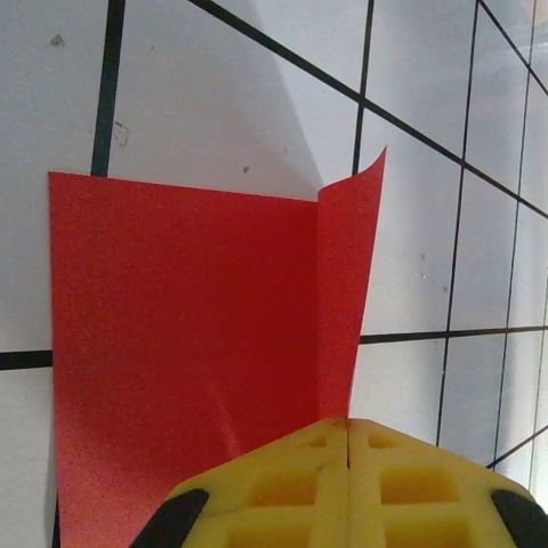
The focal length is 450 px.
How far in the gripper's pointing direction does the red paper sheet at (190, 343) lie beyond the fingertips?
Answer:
Approx. 1.5 inches
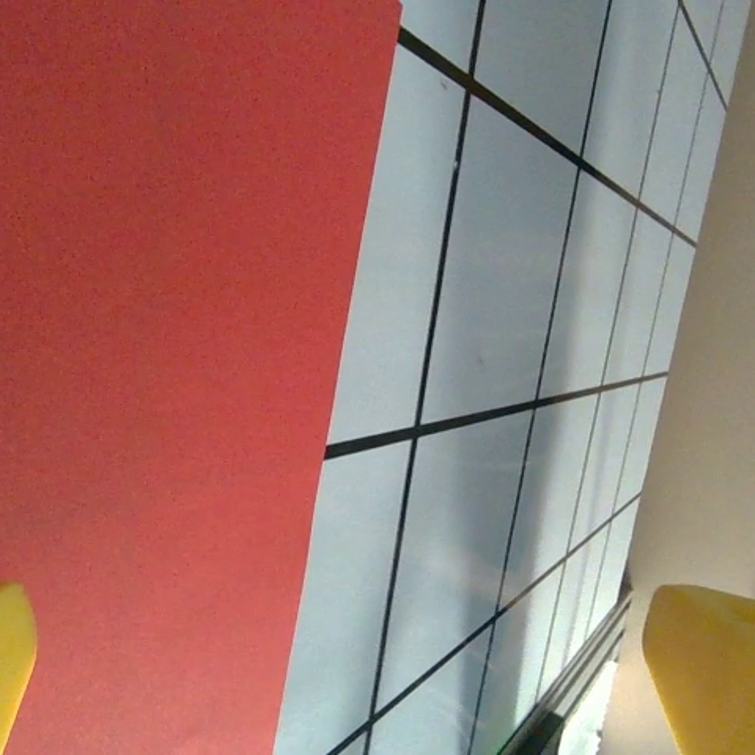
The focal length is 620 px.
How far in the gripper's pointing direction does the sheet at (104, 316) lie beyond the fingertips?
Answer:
Approx. 1.0 inches
